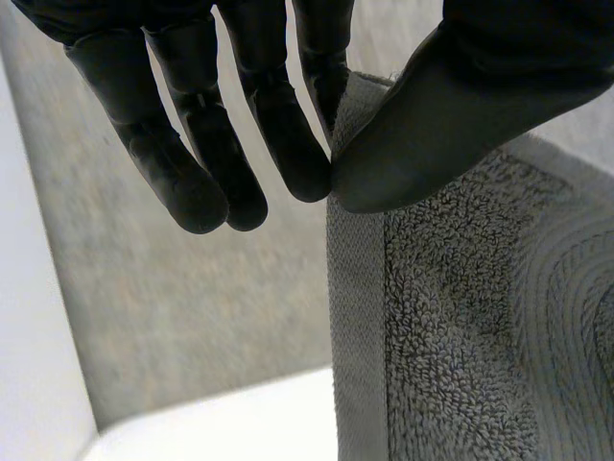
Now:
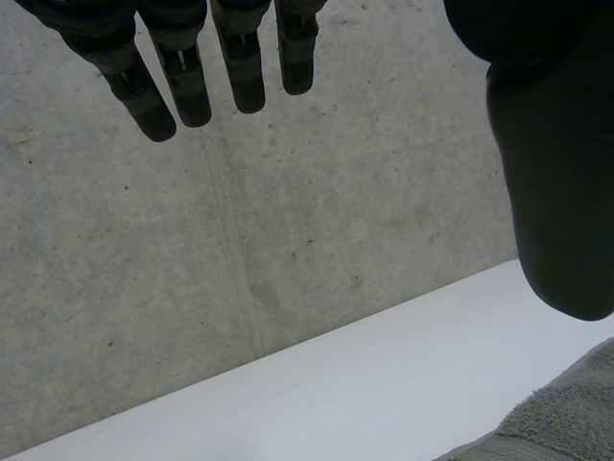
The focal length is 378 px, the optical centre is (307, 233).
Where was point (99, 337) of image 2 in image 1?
[282, 314]
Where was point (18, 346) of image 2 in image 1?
[228, 315]
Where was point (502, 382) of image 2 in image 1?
out of view
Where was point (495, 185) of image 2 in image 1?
out of view
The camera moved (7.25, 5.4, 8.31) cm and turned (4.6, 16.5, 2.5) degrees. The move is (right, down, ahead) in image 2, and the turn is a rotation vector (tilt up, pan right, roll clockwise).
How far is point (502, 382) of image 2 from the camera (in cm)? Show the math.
In image 1: out of view, so can't triangulate
Depth by eye ≈ 40.7 cm
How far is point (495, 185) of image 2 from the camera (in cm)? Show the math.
In image 1: out of view, so can't triangulate
Depth by eye ≈ 87.5 cm
